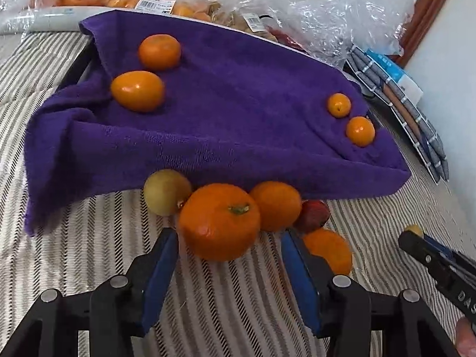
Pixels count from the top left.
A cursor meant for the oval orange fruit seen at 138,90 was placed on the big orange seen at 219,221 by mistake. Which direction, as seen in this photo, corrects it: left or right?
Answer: left
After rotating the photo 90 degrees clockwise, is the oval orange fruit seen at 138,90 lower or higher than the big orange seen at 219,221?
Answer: higher
